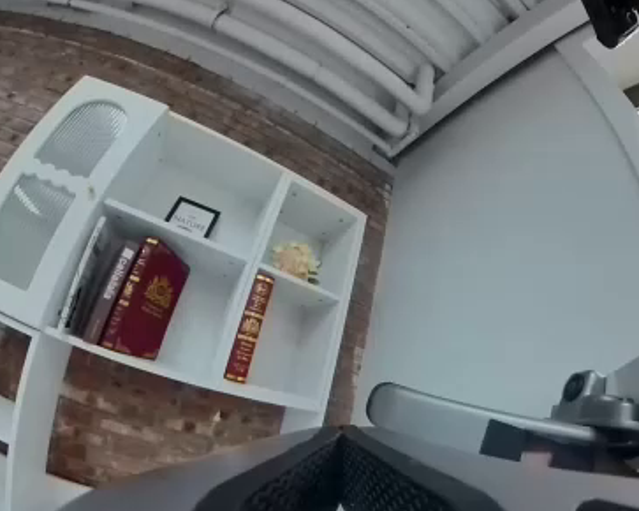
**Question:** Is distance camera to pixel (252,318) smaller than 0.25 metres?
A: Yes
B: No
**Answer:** B

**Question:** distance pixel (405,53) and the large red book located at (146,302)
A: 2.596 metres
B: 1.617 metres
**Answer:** B

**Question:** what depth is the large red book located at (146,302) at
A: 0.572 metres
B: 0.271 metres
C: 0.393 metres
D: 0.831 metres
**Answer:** A

